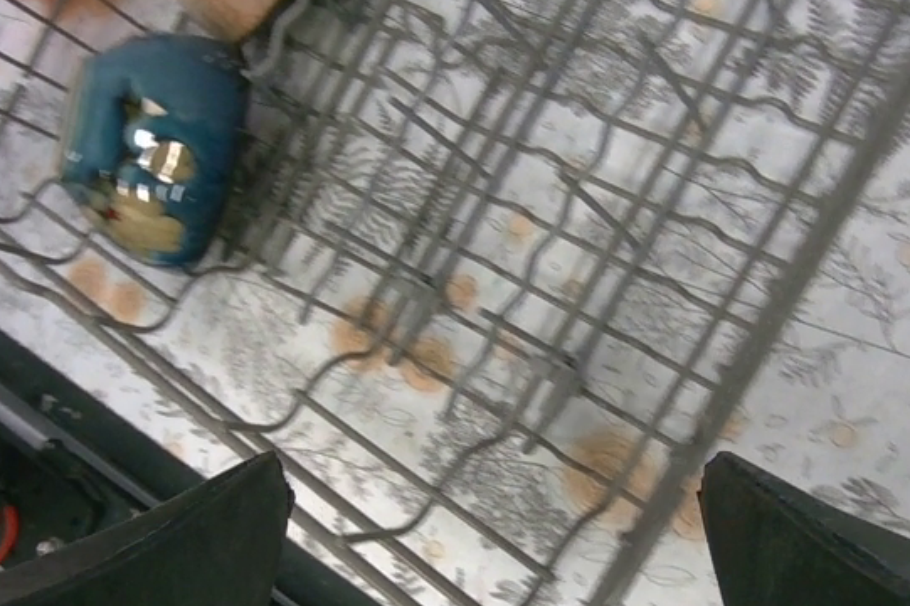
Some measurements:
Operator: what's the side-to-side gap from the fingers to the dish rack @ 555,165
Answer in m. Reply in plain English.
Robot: Looks like 0.029 m right.
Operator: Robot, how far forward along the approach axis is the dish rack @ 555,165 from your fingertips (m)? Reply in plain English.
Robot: Approx. 0.223 m.
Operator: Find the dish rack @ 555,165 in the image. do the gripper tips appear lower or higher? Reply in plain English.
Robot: In the image, the gripper tips appear lower than the dish rack @ 555,165.
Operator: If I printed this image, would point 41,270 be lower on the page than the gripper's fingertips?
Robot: No.
